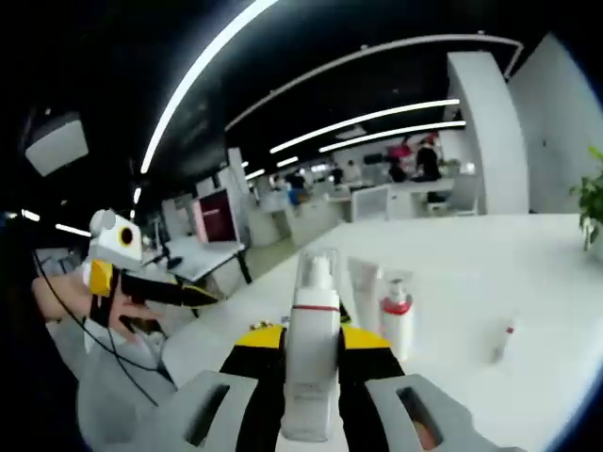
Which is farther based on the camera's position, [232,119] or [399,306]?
[232,119]

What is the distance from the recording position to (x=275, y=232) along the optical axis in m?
3.919

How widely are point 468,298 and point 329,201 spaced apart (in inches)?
97.58

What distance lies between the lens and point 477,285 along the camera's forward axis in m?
0.357

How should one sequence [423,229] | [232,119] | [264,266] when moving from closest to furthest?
[423,229] < [264,266] < [232,119]

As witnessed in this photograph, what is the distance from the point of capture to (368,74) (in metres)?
2.587

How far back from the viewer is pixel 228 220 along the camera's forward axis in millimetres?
728

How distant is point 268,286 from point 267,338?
0.602 meters

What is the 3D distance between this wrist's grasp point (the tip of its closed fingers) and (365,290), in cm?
15.1

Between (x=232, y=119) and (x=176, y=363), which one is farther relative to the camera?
(x=232, y=119)

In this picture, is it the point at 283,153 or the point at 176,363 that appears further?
the point at 283,153

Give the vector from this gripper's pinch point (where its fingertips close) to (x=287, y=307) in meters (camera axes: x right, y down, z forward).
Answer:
(-0.079, 0.139, 0.388)

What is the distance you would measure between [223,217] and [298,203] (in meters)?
2.528

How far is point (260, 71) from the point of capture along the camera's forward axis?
2076 mm

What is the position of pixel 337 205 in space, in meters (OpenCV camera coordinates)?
(0.348, -0.425, 2.778)

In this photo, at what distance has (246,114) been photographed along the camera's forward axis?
3.116 meters

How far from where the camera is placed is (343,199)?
266.2 centimetres

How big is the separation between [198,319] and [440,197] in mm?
2544

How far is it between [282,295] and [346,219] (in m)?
2.346

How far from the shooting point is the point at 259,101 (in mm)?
2806

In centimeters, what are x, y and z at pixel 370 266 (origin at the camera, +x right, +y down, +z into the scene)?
(7.4, 4.0, 24.9)

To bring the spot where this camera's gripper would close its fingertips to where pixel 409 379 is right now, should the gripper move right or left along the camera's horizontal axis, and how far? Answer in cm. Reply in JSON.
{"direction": "right", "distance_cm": 2.3}

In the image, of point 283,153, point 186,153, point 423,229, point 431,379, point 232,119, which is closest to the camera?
point 431,379

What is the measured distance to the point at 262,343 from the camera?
3.19 inches

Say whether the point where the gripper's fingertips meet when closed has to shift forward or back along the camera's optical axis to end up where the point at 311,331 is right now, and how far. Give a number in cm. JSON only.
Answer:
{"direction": "back", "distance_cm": 3.2}

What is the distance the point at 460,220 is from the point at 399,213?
1.445m

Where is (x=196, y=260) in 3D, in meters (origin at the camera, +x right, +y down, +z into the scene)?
(-0.480, 0.101, 0.720)
